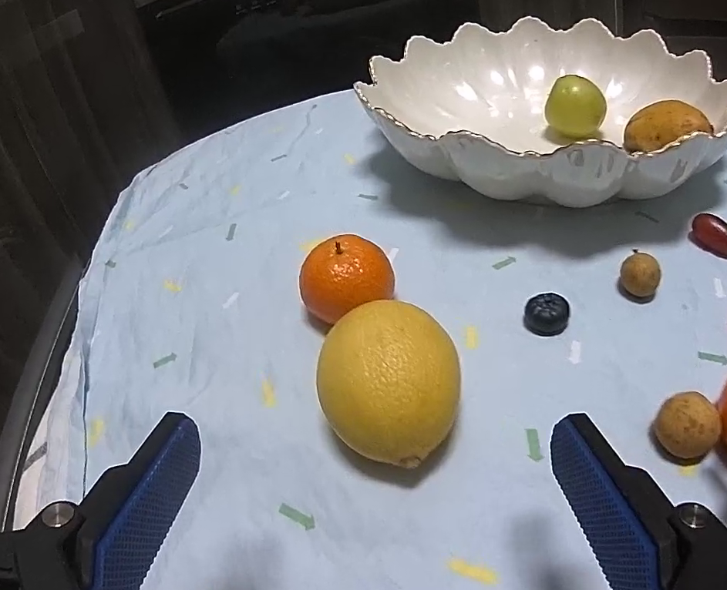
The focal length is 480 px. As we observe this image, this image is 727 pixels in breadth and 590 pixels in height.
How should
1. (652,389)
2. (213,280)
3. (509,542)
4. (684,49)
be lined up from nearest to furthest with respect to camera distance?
1. (509,542)
2. (652,389)
3. (213,280)
4. (684,49)

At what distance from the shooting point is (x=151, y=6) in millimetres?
635

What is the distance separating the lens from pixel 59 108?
45.8 cm

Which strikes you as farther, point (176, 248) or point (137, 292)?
point (176, 248)

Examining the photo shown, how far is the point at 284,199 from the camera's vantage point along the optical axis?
0.343 metres

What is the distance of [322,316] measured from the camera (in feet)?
0.742

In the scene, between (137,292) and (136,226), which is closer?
(137,292)

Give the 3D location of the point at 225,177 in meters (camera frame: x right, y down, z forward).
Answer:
(-0.121, -0.102, 0.392)

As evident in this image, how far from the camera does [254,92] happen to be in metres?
0.783

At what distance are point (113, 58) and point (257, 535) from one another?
0.765m

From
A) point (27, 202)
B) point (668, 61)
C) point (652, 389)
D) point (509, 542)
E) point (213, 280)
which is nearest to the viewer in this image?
point (509, 542)

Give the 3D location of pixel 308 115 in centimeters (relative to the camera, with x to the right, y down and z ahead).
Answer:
(-5.7, -18.5, 46.4)

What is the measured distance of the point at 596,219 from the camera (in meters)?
0.260

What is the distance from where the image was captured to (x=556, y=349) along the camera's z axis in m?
0.200

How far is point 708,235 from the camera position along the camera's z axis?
0.215 metres

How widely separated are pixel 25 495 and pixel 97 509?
18.7 cm

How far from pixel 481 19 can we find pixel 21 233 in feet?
2.645

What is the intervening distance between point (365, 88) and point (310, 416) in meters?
0.230

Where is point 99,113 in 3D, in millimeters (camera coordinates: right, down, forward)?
(-376, -255, 561)

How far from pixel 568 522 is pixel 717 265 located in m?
0.172

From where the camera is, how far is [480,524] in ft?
0.488

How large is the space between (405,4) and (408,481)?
2.626ft

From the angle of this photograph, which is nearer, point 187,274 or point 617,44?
point 187,274
